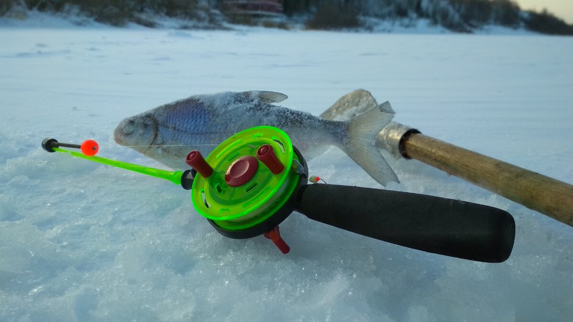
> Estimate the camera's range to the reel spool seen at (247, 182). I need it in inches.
Somewhere near 11.8 inches.
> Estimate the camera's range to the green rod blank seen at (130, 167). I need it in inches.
Somewhere near 14.5 inches.
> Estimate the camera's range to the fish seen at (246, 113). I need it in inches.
Somewhere near 15.9 inches.
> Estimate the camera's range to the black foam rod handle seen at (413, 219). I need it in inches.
Somewhere near 10.3 inches.
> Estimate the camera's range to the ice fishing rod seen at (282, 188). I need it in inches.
Somewhere near 11.5 inches.
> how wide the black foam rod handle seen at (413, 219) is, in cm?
I'd estimate 2.5 centimeters.
